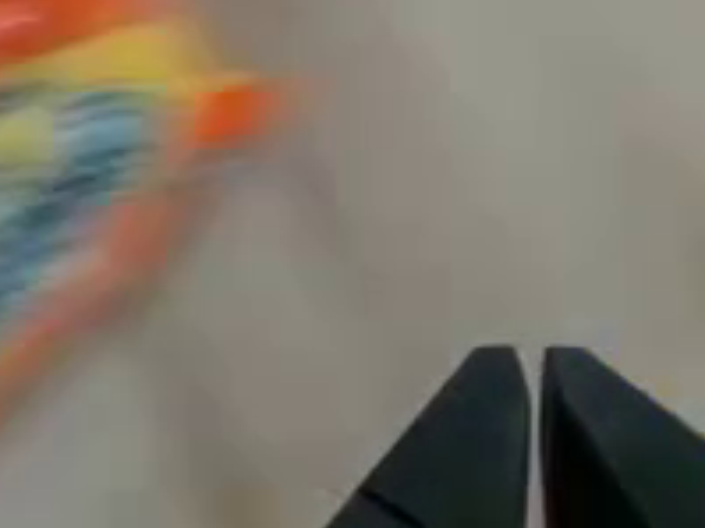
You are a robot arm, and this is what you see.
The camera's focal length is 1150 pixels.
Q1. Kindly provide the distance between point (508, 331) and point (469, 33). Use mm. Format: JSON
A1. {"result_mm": 66}

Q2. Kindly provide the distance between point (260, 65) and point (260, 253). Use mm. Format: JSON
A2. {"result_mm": 41}

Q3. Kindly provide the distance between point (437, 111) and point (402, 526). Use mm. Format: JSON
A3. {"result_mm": 186}

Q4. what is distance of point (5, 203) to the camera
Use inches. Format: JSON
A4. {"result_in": 8.6}

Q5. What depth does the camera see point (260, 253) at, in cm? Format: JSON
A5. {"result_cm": 24.5}

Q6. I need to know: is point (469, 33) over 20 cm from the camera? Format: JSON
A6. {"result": true}

